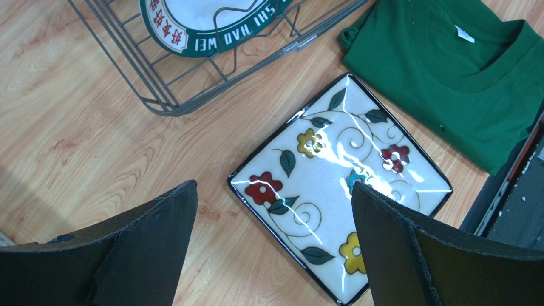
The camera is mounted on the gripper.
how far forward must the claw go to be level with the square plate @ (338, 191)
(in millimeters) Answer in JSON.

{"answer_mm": 106}

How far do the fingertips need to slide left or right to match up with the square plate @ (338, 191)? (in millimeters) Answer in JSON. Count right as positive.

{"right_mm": 78}

